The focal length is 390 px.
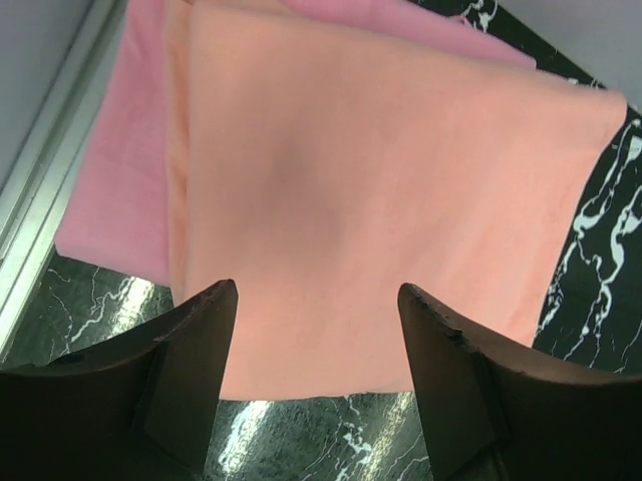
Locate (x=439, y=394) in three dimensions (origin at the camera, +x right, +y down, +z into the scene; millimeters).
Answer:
(30, 39, 100)

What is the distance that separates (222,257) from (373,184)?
0.290ft

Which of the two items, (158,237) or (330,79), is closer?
(330,79)

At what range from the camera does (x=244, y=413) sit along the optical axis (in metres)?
0.264

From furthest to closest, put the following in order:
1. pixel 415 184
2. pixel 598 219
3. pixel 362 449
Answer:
1. pixel 598 219
2. pixel 362 449
3. pixel 415 184

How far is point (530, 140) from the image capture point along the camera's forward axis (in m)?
0.215

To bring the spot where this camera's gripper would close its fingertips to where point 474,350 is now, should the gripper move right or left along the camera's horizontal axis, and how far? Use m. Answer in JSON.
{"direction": "right", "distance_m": 0.034}

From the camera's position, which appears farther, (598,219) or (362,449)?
(598,219)

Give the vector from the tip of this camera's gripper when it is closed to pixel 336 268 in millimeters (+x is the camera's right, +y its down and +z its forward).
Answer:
(10, -6, 71)

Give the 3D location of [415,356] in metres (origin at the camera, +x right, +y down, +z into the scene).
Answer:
(0.030, 0.036, 0.125)

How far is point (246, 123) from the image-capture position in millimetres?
191

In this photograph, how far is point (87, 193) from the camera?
0.205 metres

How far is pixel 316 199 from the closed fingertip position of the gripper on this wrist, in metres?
0.071

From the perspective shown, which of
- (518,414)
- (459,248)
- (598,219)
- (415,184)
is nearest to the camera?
(518,414)

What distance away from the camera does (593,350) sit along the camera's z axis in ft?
1.080

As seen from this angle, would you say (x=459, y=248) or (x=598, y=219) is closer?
(x=459, y=248)

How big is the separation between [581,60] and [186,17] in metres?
0.278

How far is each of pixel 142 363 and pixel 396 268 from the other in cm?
17.4

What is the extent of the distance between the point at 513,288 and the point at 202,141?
0.693ft

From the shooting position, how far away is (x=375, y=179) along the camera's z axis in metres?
0.209

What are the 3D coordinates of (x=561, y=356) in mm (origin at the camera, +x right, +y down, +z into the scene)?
(199, 93, 322)

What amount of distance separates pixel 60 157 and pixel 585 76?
38.4 cm

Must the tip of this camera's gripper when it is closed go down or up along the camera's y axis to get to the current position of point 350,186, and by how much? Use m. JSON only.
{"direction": "up", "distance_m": 0.050}

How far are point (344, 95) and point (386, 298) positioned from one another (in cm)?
11.6

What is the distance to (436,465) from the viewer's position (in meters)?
0.102

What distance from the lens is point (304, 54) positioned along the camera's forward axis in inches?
7.31

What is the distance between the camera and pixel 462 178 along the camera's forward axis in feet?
0.714
